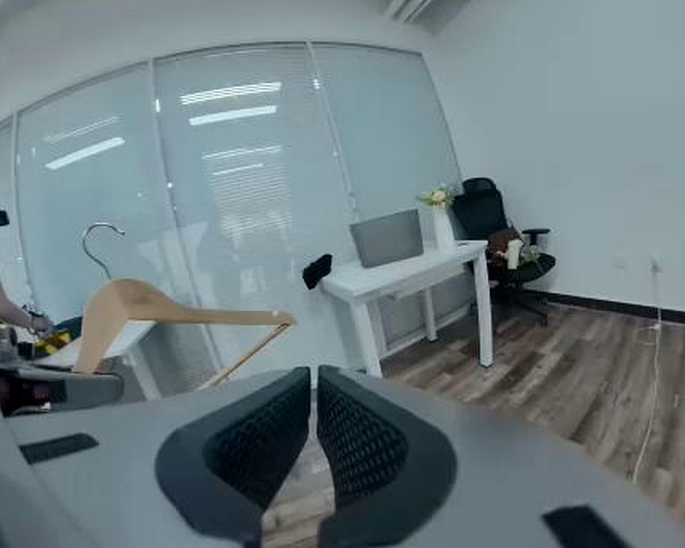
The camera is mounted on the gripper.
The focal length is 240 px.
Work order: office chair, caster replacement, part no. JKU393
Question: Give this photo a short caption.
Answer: Robot gripper facing a white table

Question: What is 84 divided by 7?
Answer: It's 12

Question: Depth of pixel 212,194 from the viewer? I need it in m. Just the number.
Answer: 1.173

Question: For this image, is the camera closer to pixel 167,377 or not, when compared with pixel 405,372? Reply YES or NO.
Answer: YES

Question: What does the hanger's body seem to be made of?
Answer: It seems to be made of wood.

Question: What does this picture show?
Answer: A gripper camera's view of an office-like room with a hanger in front, a white table holding a grey bin and a vase of flowers, and a black office chair by the wall.

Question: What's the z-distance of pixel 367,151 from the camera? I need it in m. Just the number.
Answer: 1.512

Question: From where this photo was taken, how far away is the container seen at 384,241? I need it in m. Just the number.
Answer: 1.185

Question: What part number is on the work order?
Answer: The part number is JKU393.

